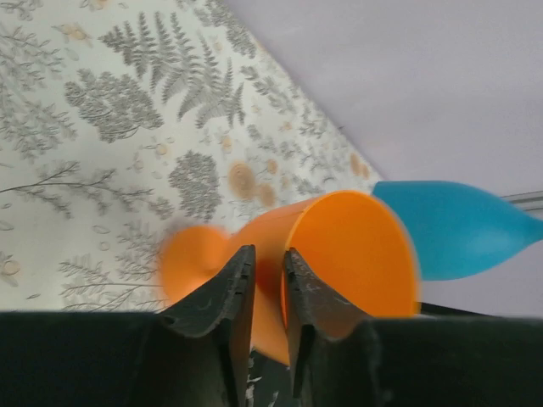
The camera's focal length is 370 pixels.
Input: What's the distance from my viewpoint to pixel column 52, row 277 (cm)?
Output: 21.5 centimetres
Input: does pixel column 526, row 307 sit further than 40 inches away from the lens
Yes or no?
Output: No
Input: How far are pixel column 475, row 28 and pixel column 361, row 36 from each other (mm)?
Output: 119 millimetres
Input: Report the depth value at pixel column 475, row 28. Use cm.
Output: 38.5 centimetres
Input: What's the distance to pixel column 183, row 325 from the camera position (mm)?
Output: 72 millimetres
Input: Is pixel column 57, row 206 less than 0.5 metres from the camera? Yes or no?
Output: Yes
